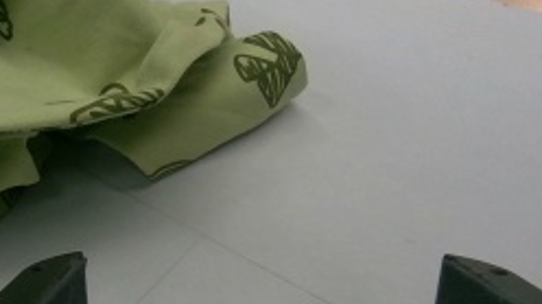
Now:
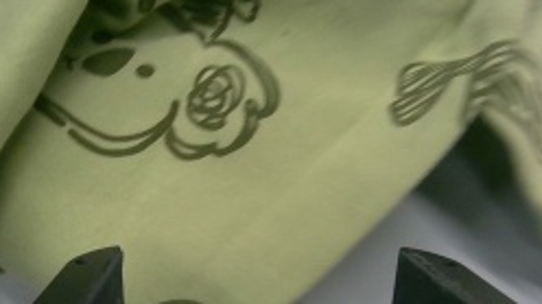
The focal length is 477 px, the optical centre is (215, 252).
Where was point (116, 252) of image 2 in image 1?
on the gripper
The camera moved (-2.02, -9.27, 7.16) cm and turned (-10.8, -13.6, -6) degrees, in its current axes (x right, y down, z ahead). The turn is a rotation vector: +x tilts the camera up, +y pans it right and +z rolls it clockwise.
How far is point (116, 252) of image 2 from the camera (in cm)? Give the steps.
Same point in image 1: it moves with the camera, so can't triangulate
Estimated depth ≈ 9.3 cm
